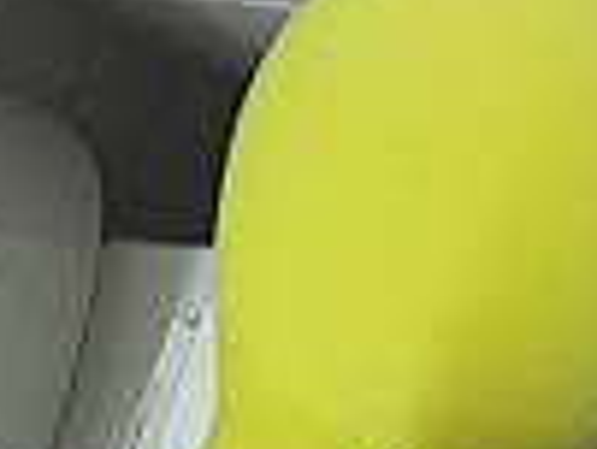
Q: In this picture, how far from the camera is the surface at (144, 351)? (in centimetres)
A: 30.0
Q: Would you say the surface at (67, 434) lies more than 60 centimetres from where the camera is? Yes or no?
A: No
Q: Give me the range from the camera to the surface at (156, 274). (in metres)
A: 0.307
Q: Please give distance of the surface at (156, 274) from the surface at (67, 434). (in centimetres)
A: 11.9
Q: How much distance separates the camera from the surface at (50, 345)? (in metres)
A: 0.314
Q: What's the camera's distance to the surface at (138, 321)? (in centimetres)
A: 30.8
